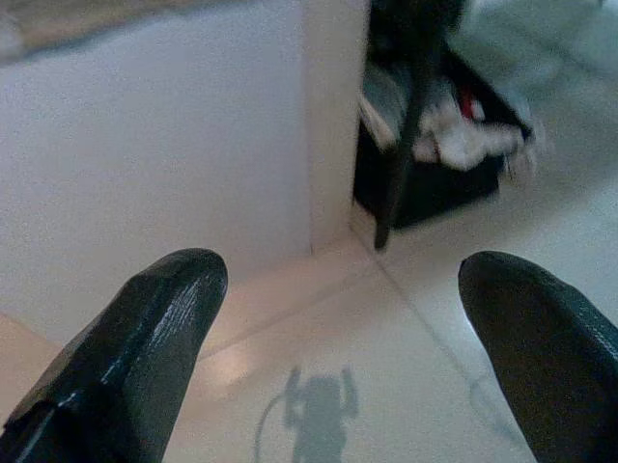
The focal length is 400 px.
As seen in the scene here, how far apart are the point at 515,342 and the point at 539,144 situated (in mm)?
1081

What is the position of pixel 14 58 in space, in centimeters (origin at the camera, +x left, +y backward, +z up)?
(28.3, -36.9, 16.3)

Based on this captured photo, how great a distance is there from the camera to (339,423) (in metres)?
0.68

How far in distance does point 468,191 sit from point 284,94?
544mm

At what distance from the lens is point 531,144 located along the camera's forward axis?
0.99 m

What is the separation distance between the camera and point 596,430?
62 mm

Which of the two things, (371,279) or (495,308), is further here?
(371,279)

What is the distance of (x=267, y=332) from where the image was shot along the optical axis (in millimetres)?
775

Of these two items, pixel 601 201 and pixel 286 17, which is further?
pixel 601 201

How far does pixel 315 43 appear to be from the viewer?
1.689 ft

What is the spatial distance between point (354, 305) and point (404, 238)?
0.19 metres

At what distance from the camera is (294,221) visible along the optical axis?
817 mm

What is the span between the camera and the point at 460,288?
0.11 metres

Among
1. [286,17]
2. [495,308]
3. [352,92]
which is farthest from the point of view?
[352,92]

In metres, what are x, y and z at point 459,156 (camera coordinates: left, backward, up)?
(-0.305, -0.817, 0.154)

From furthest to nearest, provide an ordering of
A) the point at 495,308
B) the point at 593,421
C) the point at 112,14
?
1. the point at 112,14
2. the point at 495,308
3. the point at 593,421

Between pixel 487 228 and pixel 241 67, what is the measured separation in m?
0.64

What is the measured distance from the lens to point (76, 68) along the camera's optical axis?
401 mm

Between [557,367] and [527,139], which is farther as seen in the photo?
[527,139]

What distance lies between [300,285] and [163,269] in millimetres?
749

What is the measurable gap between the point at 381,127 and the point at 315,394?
0.51 m

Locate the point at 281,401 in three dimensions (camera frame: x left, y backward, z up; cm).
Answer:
(5.7, -70.4, -30.9)

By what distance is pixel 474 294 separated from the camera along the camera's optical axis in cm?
9.8
